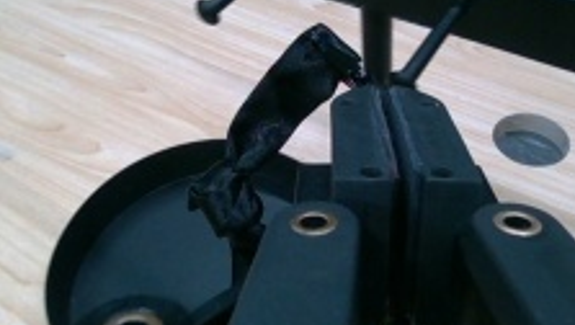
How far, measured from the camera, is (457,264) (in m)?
0.081

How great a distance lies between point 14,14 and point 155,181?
0.297 meters

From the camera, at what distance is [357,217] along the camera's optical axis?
7.6cm

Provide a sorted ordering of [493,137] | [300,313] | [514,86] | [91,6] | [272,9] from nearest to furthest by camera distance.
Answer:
1. [300,313]
2. [493,137]
3. [514,86]
4. [272,9]
5. [91,6]

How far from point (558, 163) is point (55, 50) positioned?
41.4 cm

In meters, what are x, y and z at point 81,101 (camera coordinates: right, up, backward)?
(-0.158, 0.048, -0.444)

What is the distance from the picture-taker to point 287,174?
33.2 centimetres

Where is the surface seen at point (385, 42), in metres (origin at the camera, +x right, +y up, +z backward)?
(0.036, 0.043, -0.197)

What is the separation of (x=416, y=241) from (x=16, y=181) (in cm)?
37.0

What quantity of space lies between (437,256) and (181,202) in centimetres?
29.1

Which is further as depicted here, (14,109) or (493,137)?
(14,109)

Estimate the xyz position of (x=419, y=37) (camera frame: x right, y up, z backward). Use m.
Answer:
(0.109, 0.103, -0.448)

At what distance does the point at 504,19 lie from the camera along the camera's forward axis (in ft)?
0.515

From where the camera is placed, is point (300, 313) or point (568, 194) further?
point (568, 194)

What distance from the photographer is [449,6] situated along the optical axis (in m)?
0.164

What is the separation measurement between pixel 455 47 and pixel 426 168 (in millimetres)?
381

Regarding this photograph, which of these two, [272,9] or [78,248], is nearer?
[78,248]

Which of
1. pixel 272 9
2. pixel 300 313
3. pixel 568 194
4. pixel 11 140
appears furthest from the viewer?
pixel 272 9

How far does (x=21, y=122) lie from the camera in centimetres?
43.5

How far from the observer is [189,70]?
1.486 feet

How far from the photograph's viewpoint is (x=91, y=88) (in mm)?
452

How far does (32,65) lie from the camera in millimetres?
483
